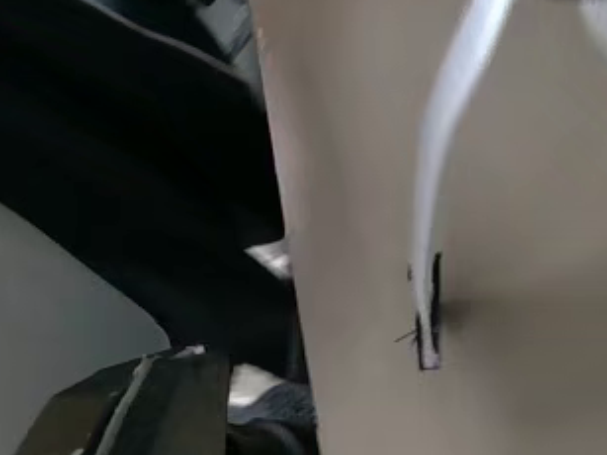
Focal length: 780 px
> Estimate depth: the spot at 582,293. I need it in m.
I'd say 0.143m.
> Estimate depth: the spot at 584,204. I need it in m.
I'd say 0.150m.
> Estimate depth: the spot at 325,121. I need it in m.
I'd say 0.241m.
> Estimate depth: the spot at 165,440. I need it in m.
I'd say 0.076m.
